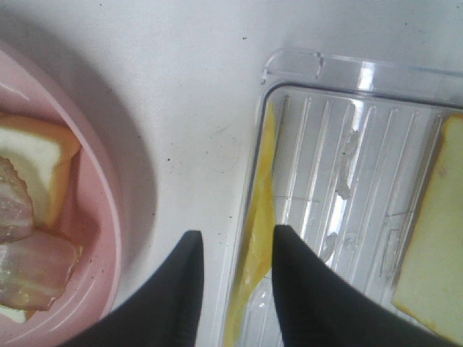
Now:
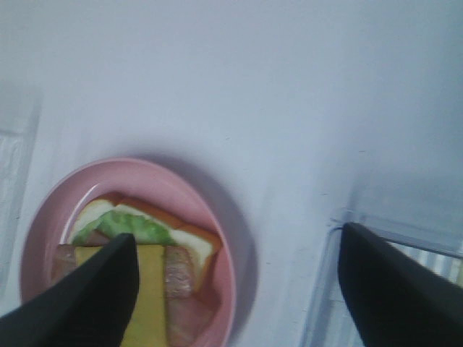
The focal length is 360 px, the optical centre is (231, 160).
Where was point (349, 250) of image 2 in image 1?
on the gripper
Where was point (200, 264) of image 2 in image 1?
[43, 180]
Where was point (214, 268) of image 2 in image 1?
[78, 180]
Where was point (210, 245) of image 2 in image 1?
[56, 145]
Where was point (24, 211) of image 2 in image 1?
out of view
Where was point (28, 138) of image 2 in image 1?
out of view
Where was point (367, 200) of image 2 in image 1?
[319, 37]
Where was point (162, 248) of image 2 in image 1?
out of view
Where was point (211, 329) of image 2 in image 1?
[91, 267]
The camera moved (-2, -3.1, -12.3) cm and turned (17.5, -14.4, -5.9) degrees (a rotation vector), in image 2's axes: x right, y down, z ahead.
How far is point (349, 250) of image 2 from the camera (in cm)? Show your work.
In image 1: it moves with the camera, so can't triangulate
Depth by eye ≈ 11.0 cm
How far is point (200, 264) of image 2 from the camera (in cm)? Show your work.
In image 1: (43, 180)
Lens distortion: small
Corrected for the turn = (43, 180) rotated by (-17.5, 14.4, 5.9) degrees = (134, 274)
Disparity in x = 134 − 200 = -66 px
Pixels from centre = 134 − 231 = -97 px
Depth = (focal length × move right − pixels from centre × move ahead) / disparity = (360 × (-2) − (-97) × (-12.3)) / (-66) = (-720 − 1193.1) / (-66) = -1913.1 / (-66) = 29.0 cm
